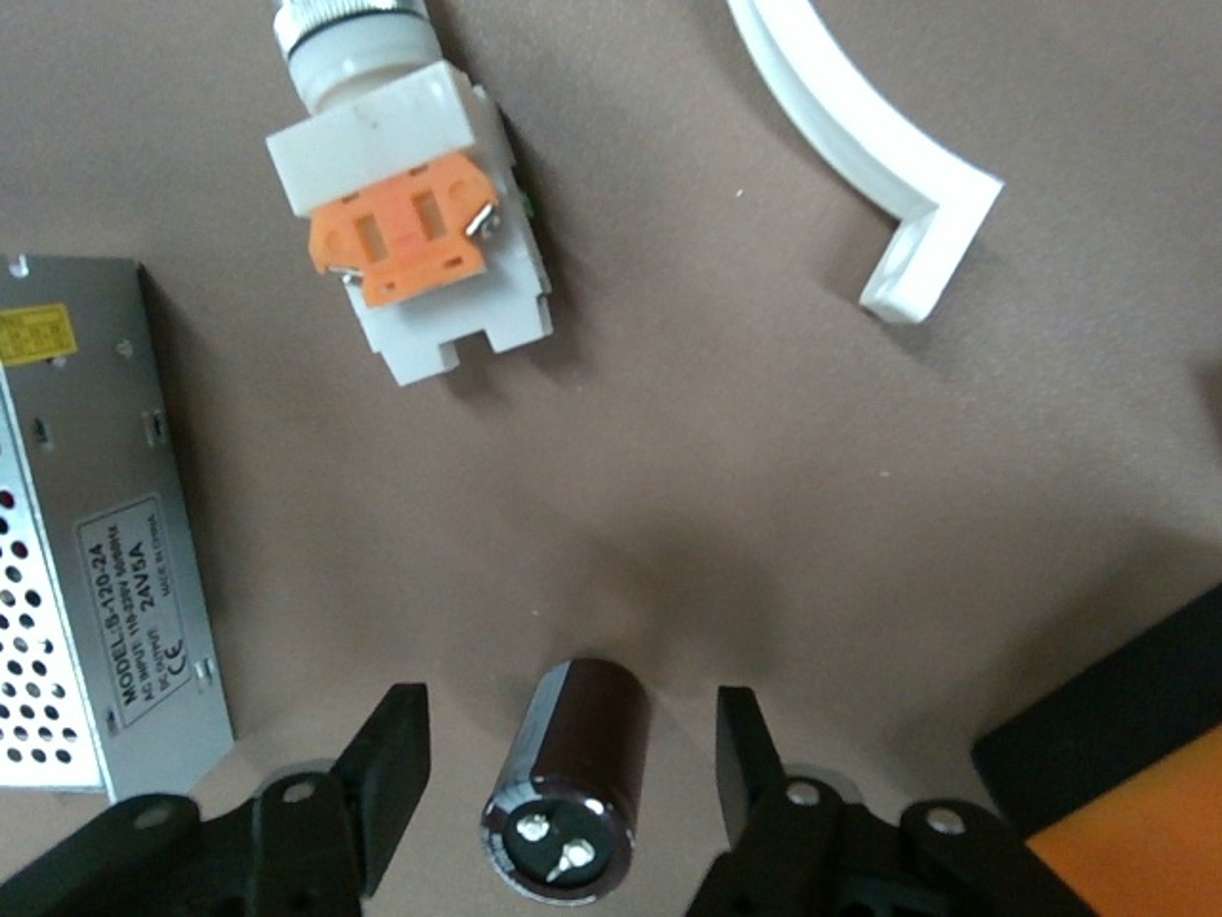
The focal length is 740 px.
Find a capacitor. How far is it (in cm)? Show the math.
Location: (558, 826)
Edge pixels: (501, 773), (641, 789)
Size in the image = √((641 − 501)² + (789 − 773)²) = 141 px
Physical size ≈ 2.8 cm
Depth = focal length × physical size / size in the image = 740 × 2.8 / 141 = 14.7 cm
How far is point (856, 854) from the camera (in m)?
0.106
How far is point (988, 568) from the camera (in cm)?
16.0
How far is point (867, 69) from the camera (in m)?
0.139
